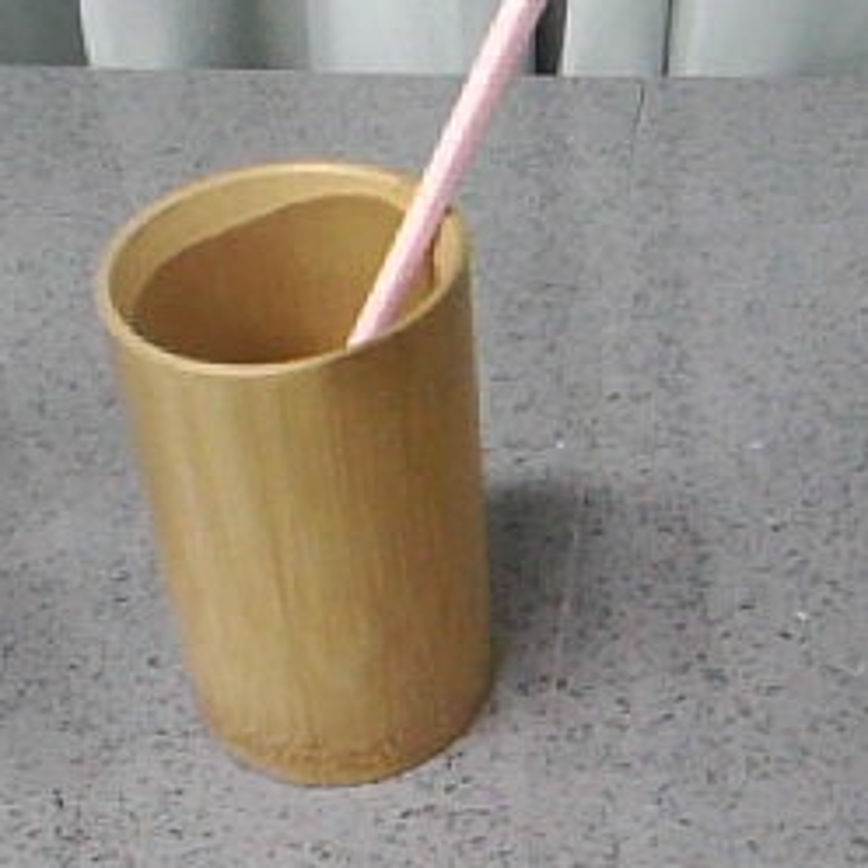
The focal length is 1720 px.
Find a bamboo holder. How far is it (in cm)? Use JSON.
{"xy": [306, 460], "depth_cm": 34.8}
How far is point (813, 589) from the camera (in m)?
0.467
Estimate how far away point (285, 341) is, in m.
0.414
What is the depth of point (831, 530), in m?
0.484
